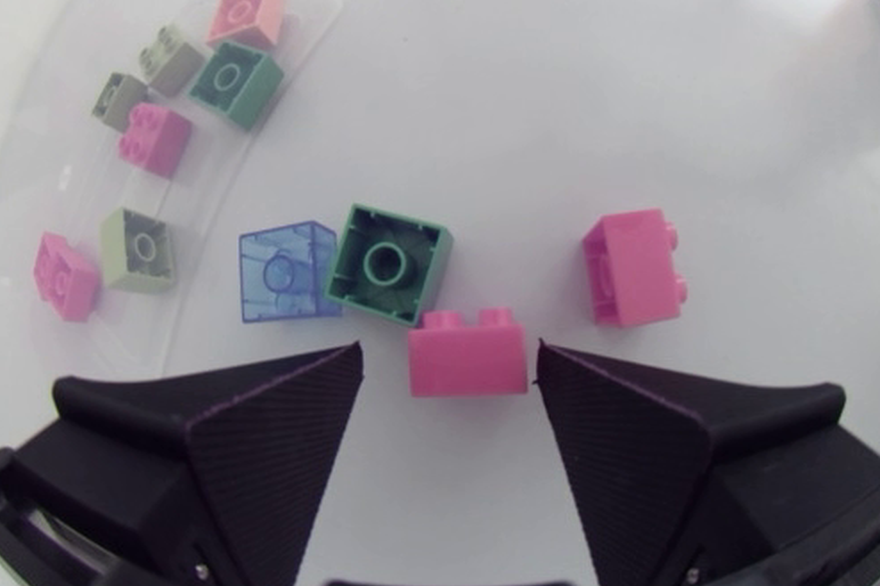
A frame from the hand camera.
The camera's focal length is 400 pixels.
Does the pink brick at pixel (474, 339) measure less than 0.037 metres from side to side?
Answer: yes
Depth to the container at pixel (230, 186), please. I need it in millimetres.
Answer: 160 millimetres
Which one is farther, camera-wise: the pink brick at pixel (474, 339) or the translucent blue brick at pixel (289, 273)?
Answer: the translucent blue brick
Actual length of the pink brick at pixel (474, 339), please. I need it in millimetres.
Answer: 31 millimetres
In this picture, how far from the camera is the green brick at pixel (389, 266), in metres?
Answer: 0.129 metres
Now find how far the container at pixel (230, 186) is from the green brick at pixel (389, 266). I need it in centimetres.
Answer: 9.0 centimetres
